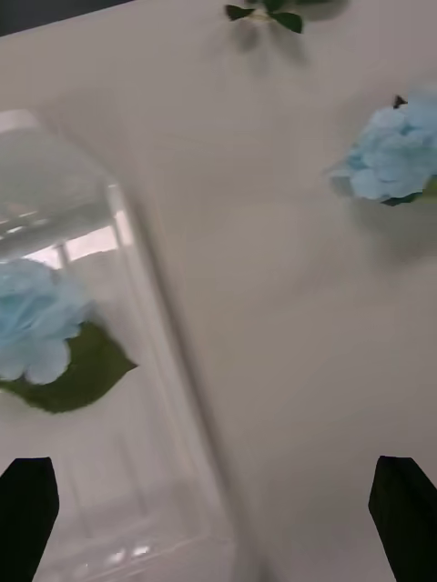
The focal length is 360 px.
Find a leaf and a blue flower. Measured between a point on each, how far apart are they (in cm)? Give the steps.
Leaf: at (96, 362), depth ≈ 32.2 cm
Blue flower: at (36, 312), depth ≈ 30.8 cm
Difference in the image plane ≈ 6.6 cm
Depth difference = 32.2 - 30.8 = 1.4 cm
Straight-line distance = √(difference in the image plane² + depth difference²) = √(6.6² + 1.4²) = 6.7 cm
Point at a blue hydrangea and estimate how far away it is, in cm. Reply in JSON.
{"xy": [401, 152], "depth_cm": 31.1}
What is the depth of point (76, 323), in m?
0.32
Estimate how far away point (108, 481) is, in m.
0.31
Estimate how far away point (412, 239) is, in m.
0.35
